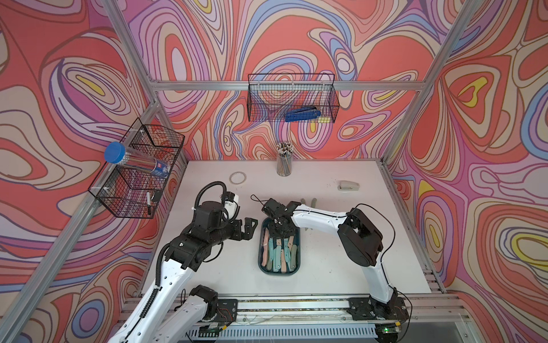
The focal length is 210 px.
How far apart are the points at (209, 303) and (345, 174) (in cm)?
89.5
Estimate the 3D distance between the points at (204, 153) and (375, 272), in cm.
104.2
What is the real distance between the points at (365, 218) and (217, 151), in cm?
92.1
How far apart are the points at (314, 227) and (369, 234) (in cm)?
14.8
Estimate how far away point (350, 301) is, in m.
0.76
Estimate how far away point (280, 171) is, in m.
1.14
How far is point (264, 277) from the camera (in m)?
0.83
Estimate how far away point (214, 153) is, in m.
1.23
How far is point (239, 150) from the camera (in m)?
1.22
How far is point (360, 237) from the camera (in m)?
0.56
